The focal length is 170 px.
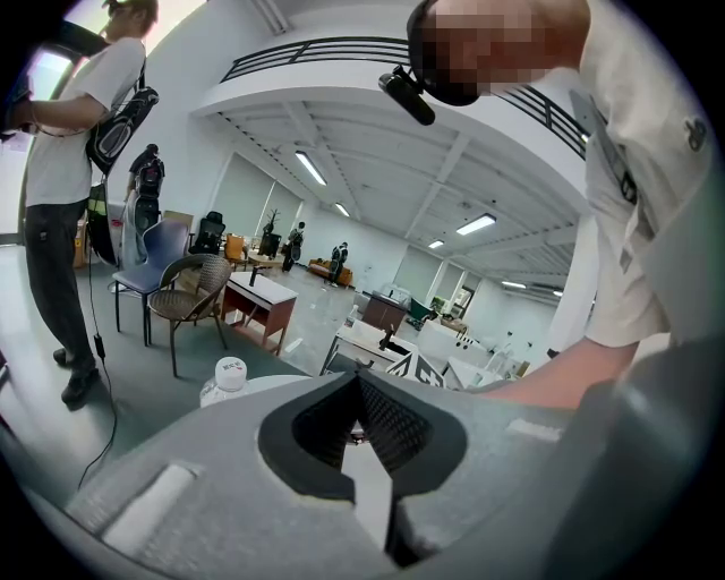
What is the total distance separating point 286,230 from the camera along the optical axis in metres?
5.329

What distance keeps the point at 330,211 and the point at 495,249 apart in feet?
15.130

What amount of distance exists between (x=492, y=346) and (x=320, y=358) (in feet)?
17.911

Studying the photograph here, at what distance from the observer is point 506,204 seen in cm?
191.2

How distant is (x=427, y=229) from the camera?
447.0 cm

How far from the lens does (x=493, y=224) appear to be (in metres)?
2.653

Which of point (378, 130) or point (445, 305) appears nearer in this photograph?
point (378, 130)

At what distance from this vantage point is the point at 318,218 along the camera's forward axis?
5.092 metres

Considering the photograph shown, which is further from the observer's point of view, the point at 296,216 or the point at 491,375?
the point at 296,216

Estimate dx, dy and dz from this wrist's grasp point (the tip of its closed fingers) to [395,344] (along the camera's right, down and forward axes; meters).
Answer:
(0.311, 0.438, 1.311)

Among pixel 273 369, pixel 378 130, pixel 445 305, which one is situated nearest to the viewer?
pixel 273 369

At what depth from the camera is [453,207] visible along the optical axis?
2.844m

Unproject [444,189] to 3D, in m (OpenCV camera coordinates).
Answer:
(1.402, -1.617, 2.409)

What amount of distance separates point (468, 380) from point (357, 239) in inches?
176.29

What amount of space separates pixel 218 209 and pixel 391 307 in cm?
436.1

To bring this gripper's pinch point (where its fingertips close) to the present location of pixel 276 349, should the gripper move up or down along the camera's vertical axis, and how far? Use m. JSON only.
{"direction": "down", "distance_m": 0.614}

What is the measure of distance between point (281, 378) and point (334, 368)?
1.034 metres

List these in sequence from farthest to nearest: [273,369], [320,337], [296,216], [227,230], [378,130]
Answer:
[296,216], [227,230], [320,337], [378,130], [273,369]

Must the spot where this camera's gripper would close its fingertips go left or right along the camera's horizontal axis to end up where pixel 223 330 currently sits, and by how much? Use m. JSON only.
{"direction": "left", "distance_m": 1.277}

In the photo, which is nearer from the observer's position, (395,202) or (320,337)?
(320,337)

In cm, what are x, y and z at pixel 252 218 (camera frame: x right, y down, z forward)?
(-291.9, -192.3, 405.0)

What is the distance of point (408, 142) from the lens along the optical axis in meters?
1.739

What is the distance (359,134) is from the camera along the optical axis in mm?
1899

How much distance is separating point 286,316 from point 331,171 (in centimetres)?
329.4

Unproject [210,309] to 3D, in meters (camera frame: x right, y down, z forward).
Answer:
(-0.994, 0.144, 0.929)

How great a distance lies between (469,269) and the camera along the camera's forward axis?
457.3 cm

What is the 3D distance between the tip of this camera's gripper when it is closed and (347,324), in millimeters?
1152
